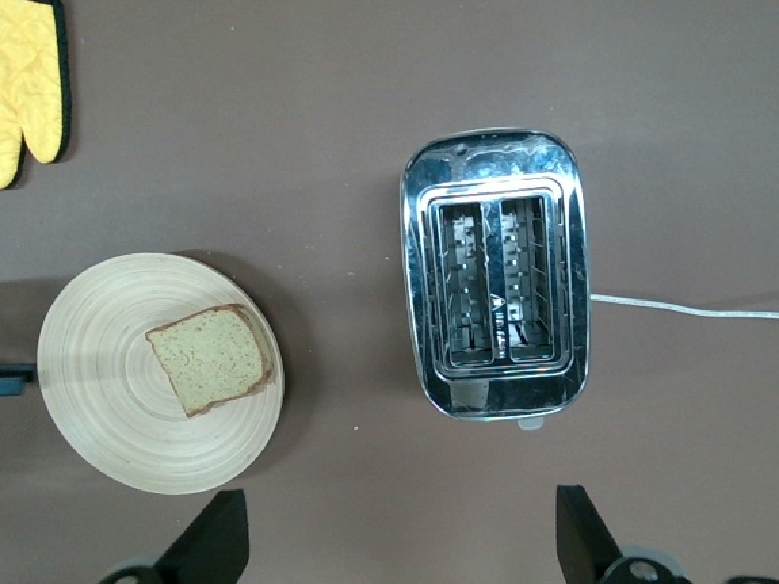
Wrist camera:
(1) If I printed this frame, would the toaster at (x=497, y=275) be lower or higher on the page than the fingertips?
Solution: higher
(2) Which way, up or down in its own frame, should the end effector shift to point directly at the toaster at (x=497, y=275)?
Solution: up
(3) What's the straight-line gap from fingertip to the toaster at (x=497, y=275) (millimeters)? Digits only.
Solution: 302
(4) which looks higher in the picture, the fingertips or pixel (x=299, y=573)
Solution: the fingertips
